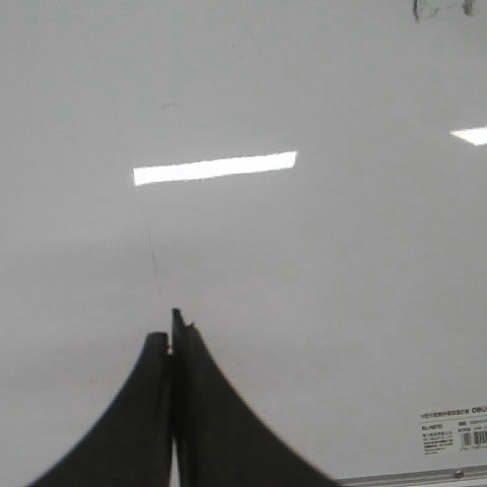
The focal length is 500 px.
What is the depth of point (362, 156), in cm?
30.2
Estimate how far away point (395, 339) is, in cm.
30.9
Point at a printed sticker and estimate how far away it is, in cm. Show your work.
Pixel: (456, 433)
Opposite edges: (455, 409), (460, 449)
Size in pixels = sqrt((460 - 455)**2 + (449 - 409)**2) = 40 px
Real size ~ 2.4 cm
Depth = focal length * real size / size in pixels = 500 * 2.4 / 40 = 30.0 cm
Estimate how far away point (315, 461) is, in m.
0.309
